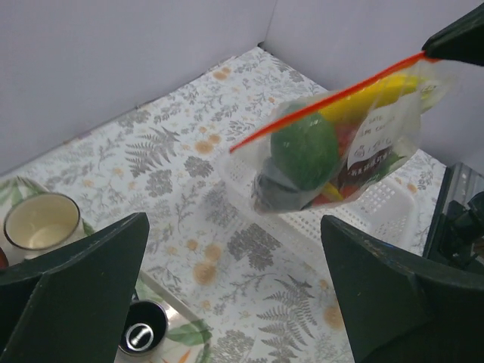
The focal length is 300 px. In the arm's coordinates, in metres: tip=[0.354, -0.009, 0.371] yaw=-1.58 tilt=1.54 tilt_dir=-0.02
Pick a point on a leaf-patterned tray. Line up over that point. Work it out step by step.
Leaf-patterned tray: at (185, 344)
Going straight down, the gripper lands at: (170, 343)
Error right in the image ≈ 0.022 m
Error up in the image ≈ 0.000 m
Image right, in the arm's axes = (cos(yaw), sin(yaw)) = (cos(-1.58), sin(-1.58)) = (-0.009, -1.000)
Image up, in the arm's axes = (-sin(yaw), cos(yaw)) = (1.000, -0.009)
Move = error right · image right + error up · image up = 0.022 · (-0.009, -1.000) + 0.000 · (1.000, -0.009) = (0.000, -0.022) m
Goal = tip + move = (0.354, -0.009) + (0.000, -0.022) = (0.354, -0.031) m
Length of the move = √(0.000² + (-0.022)²) = 0.022 m
Lined up to begin with (within 0.02 m)? 0.022 ≥ 0.02, so no
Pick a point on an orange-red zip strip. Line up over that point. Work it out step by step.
Orange-red zip strip: at (411, 60)
Going straight down, the gripper lands at: (170, 343)
Error right in the image ≈ 0.148 m
Error up in the image ≈ 0.162 m
Image right, in the arm's axes = (cos(yaw), sin(yaw)) = (cos(-1.58), sin(-1.58)) = (-0.009, -1.000)
Image up, in the arm's axes = (-sin(yaw), cos(yaw)) = (1.000, -0.009)
Move = error right · image right + error up · image up = 0.148 · (-0.009, -1.000) + 0.162 · (1.000, -0.009) = (0.161, -0.149) m
Goal = tip + move = (0.354, -0.009) + (0.161, -0.149) = (0.515, -0.158) m
Length of the move = √(0.161² + (-0.149)²) = 0.219 m
Lined up to begin with (within 0.02 m)? 0.219 ≥ 0.02, so no
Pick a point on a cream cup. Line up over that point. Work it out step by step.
Cream cup: at (44, 222)
Going straight down, the gripper lands at: (170, 343)
Error right in the image ≈ -0.203 m
Error up in the image ≈ 0.135 m
Image right, in the arm's axes = (cos(yaw), sin(yaw)) = (cos(-1.58), sin(-1.58)) = (-0.009, -1.000)
Image up, in the arm's axes = (-sin(yaw), cos(yaw)) = (1.000, -0.009)
Move = error right · image right + error up · image up = -0.203 · (-0.009, -1.000) + 0.135 · (1.000, -0.009) = (0.137, 0.202) m
Goal = tip + move = (0.354, -0.009) + (0.137, 0.202) = (0.491, 0.193) m
Length of the move = √(0.137² + 0.202²) = 0.244 m
Lined up to begin with (within 0.02 m)? 0.244 ≥ 0.02, so no
